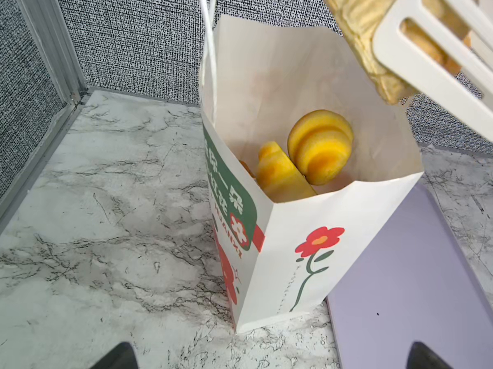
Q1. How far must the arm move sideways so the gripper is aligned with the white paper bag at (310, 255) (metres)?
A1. right 0.035

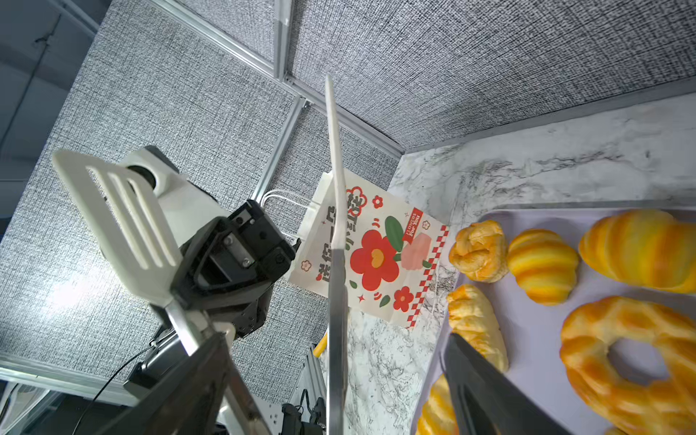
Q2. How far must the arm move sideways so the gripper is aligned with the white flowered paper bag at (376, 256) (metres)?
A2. right 0.066

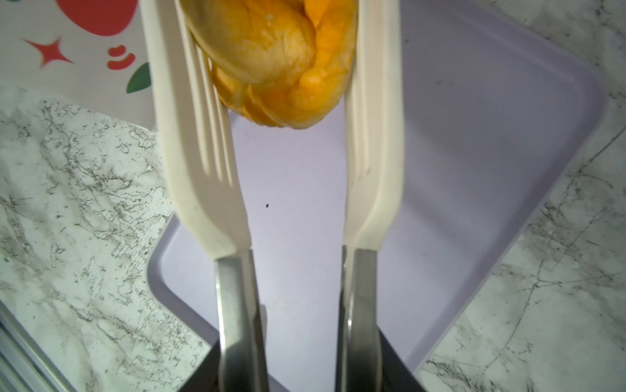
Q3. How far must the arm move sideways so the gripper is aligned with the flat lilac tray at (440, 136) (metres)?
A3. right 0.121

